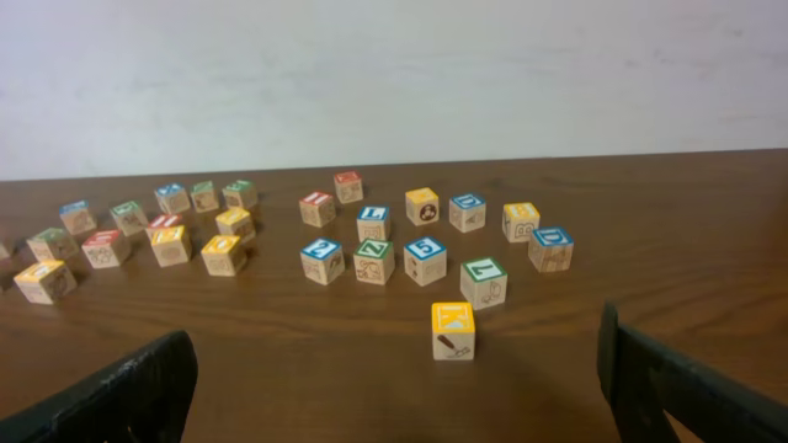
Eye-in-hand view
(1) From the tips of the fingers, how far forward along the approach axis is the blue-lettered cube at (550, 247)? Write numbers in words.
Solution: Two hundred fifty millimetres.
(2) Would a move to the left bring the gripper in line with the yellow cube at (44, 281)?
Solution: Yes.
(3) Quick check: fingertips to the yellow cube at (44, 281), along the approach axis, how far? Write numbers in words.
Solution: Two hundred forty-five millimetres.
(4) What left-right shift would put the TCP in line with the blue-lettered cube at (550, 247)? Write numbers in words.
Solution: One hundred forty-five millimetres right.
